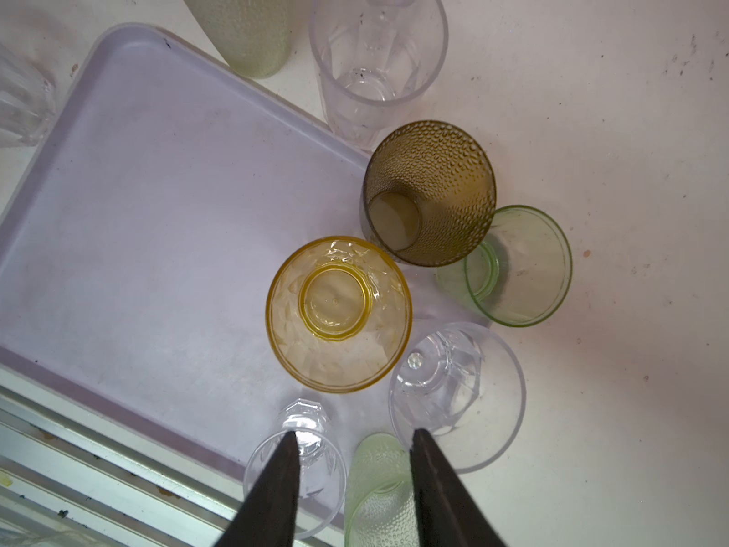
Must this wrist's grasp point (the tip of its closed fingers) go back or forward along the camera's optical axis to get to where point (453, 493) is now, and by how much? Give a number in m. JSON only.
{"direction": "back", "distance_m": 0.026}

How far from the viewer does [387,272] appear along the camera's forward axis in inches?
7.12

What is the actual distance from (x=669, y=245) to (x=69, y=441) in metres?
0.559

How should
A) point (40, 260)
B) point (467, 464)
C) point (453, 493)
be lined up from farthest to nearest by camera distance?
point (40, 260)
point (467, 464)
point (453, 493)

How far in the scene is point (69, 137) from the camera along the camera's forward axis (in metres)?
0.234

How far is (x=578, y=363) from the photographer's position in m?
0.297

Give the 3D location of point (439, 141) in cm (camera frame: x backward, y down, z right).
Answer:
(-18.8, -7.5, 4.5)

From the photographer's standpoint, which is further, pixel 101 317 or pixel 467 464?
pixel 101 317

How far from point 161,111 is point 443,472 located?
11.92 inches

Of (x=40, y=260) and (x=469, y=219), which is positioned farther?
(x=40, y=260)

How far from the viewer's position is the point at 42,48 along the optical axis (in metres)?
0.234

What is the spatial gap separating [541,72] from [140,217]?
376 millimetres

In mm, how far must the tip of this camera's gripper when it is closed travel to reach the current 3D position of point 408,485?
121

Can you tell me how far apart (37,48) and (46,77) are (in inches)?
0.89

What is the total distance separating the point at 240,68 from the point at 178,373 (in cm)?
23.6

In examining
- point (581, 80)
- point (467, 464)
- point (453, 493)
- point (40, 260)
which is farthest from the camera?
point (581, 80)

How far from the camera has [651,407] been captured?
30.7cm

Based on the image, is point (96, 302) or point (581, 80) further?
point (581, 80)

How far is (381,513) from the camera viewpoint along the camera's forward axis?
185mm

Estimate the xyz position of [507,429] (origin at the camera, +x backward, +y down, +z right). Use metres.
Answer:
(-0.189, 0.088, 0.085)

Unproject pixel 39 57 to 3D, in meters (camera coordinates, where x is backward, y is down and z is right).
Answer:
(-0.234, -0.163, -0.262)

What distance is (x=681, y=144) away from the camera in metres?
0.314

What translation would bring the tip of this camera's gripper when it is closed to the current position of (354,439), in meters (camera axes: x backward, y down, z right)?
(-0.172, 0.084, -0.004)

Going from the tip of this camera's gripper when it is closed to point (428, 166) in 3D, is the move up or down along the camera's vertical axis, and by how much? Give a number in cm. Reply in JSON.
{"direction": "up", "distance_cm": 12.1}

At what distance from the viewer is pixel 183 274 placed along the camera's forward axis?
0.246 m

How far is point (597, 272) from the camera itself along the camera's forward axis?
0.301 meters

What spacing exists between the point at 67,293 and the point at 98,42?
186 mm
